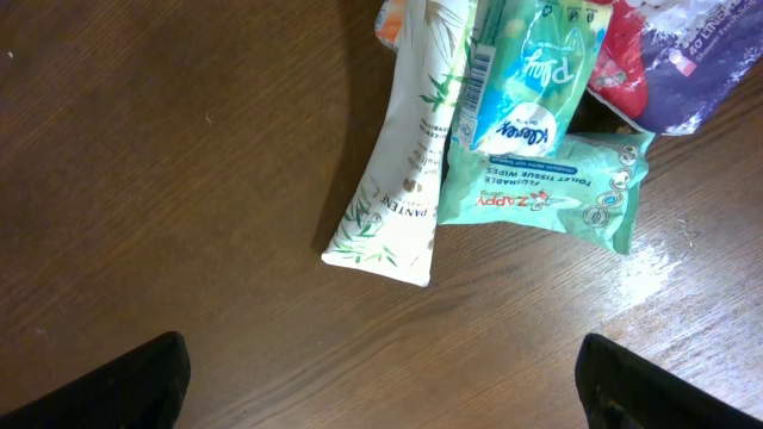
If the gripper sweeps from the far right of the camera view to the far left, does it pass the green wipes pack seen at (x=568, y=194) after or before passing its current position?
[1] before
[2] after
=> 1
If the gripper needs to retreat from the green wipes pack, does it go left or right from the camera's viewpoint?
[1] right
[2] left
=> 2
